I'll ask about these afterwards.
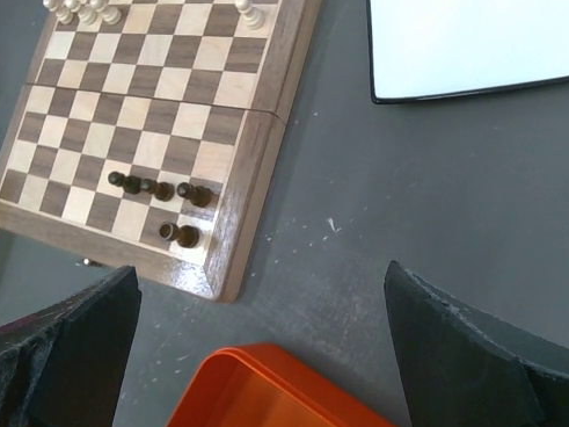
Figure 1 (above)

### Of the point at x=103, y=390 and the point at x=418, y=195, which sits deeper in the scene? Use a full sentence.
Between the point at x=103, y=390 and the point at x=418, y=195, the object deeper in the scene is the point at x=418, y=195.

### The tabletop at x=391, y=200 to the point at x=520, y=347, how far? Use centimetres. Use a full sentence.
The straight-line distance between the tabletop at x=391, y=200 and the point at x=520, y=347 is 23.1 cm.

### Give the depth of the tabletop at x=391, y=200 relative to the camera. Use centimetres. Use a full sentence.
The tabletop at x=391, y=200 has a depth from the camera of 31.3 cm.

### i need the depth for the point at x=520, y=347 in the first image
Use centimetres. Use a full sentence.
The point at x=520, y=347 in the first image has a depth from the camera of 8.6 cm.

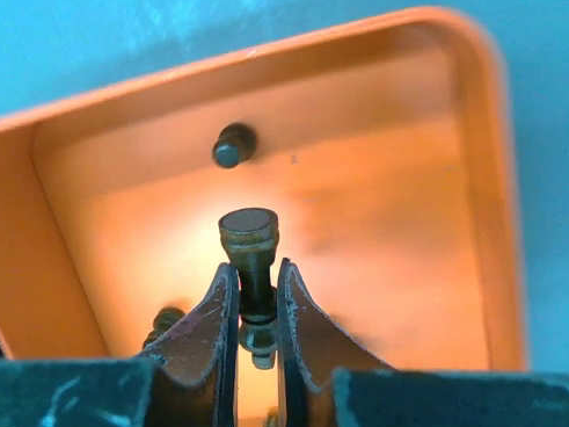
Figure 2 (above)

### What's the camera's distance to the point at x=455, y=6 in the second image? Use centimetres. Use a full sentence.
The depth at the point at x=455, y=6 in the second image is 16.8 cm.

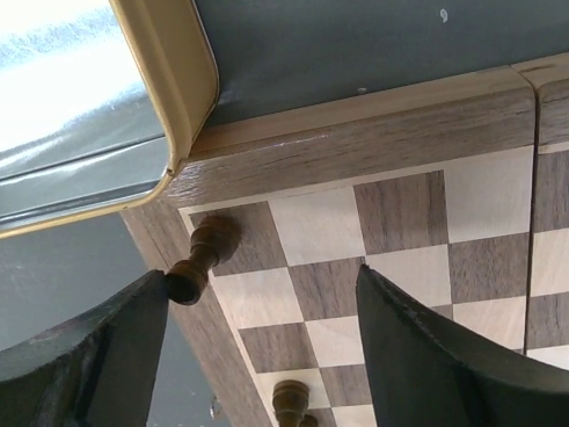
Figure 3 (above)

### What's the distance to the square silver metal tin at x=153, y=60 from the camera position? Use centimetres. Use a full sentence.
The camera is separated from the square silver metal tin at x=153, y=60 by 10.8 cm.

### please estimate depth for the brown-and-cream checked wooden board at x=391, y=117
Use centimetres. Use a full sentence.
By my estimate, the brown-and-cream checked wooden board at x=391, y=117 is 14.2 cm from the camera.

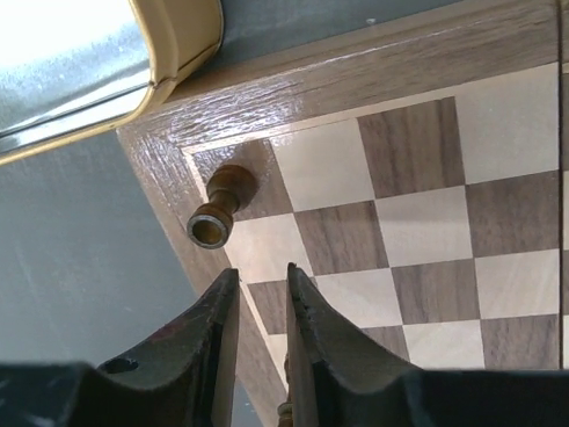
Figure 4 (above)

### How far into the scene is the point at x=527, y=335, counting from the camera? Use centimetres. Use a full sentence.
Looking through the camera, the point at x=527, y=335 is about 17.9 cm away.

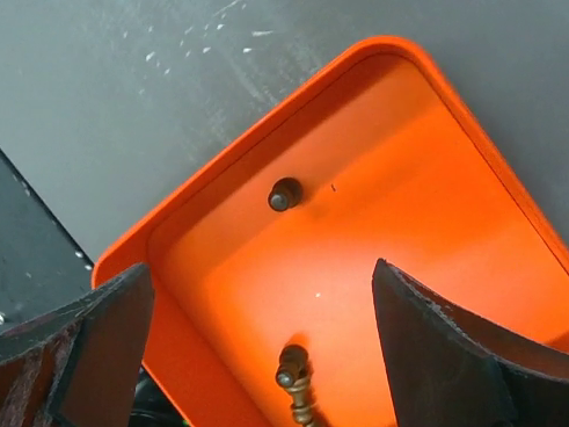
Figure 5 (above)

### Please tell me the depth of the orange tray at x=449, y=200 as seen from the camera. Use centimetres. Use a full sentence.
By my estimate, the orange tray at x=449, y=200 is 22.7 cm from the camera.

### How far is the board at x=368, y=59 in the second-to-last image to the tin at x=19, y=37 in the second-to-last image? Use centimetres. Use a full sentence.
distance from the board at x=368, y=59 in the second-to-last image to the tin at x=19, y=37 in the second-to-last image is roughly 13.4 cm

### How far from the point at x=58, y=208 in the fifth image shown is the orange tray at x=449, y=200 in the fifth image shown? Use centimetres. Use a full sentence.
The segment joining the orange tray at x=449, y=200 in the fifth image shown and the point at x=58, y=208 in the fifth image shown has a length of 22.8 cm.

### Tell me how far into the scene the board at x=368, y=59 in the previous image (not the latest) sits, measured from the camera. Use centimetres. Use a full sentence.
In camera coordinates, the board at x=368, y=59 in the previous image (not the latest) has a depth of 13.4 cm.

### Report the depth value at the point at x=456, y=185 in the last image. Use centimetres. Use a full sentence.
By my estimate, the point at x=456, y=185 in the last image is 22.5 cm from the camera.

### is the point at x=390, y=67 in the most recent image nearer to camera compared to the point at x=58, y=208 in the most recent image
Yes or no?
yes

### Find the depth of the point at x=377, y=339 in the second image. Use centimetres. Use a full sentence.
The distance from the camera to the point at x=377, y=339 in the second image is 21.3 cm.

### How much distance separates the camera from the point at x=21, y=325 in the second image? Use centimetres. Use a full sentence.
The camera's distance to the point at x=21, y=325 in the second image comes out to 18.2 cm.

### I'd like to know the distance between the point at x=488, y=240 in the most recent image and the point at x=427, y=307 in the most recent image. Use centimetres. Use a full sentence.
The actual distance between the point at x=488, y=240 in the most recent image and the point at x=427, y=307 in the most recent image is close to 13.7 cm.

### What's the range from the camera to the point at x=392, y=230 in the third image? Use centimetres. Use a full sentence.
Relative to the camera, the point at x=392, y=230 in the third image sits at a depth of 16.3 cm.

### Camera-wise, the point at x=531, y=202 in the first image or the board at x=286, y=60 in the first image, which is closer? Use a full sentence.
Between the point at x=531, y=202 in the first image and the board at x=286, y=60 in the first image, the one that comes first in depth is the point at x=531, y=202 in the first image.

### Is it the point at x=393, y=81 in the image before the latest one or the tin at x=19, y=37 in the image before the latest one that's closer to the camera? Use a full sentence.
For the point at x=393, y=81 in the image before the latest one versus the tin at x=19, y=37 in the image before the latest one, closer to the camera is the point at x=393, y=81 in the image before the latest one.

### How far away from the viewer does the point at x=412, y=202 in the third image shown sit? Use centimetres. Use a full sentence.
Looking through the camera, the point at x=412, y=202 in the third image shown is about 15.6 cm away.

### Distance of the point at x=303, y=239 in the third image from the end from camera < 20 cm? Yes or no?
yes

